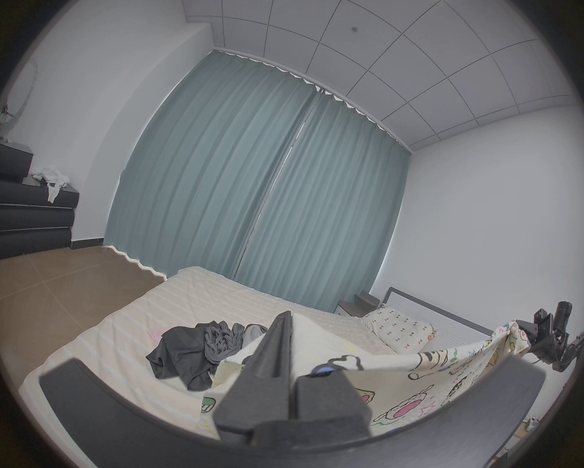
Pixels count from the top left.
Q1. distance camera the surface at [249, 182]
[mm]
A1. About 1474 millimetres.

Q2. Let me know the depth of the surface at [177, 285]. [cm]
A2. About 79.5 centimetres.

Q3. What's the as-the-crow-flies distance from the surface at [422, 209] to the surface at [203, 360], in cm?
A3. About 231.6 centimetres.

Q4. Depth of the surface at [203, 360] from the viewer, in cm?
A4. About 37.4 centimetres.

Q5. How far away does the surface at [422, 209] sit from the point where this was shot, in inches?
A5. About 61.2 inches.

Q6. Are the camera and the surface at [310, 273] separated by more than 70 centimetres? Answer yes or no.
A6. Yes.

